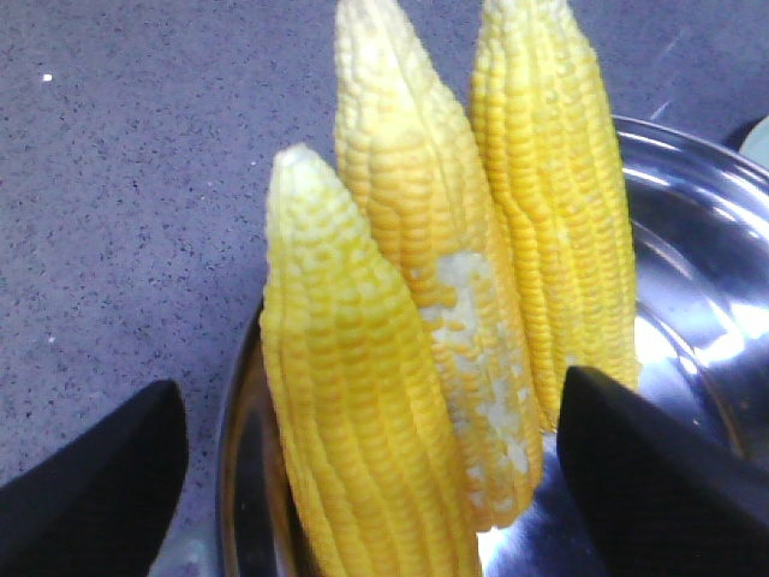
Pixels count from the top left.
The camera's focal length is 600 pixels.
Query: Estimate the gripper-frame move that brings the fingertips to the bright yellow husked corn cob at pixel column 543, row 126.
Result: 51 millimeters to the right; 45 millimeters up; 74 millimeters forward
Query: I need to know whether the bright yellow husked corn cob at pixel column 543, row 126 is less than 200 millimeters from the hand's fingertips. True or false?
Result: true
